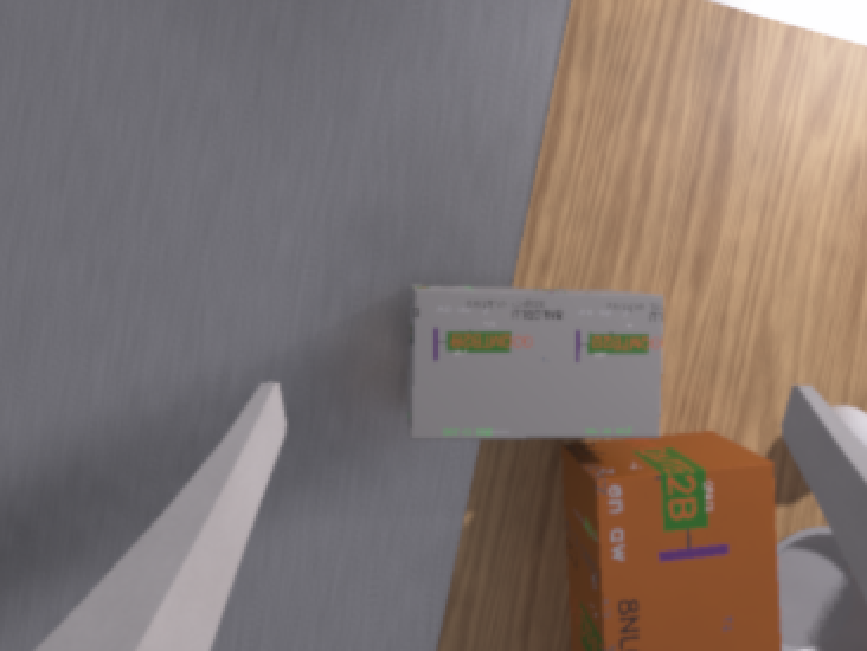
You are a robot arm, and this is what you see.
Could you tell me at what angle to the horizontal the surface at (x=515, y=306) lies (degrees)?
1

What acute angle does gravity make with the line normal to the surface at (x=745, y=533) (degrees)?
0

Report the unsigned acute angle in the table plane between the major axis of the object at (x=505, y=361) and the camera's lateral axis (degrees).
1

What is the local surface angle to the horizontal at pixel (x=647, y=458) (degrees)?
90

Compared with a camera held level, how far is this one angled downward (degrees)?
84

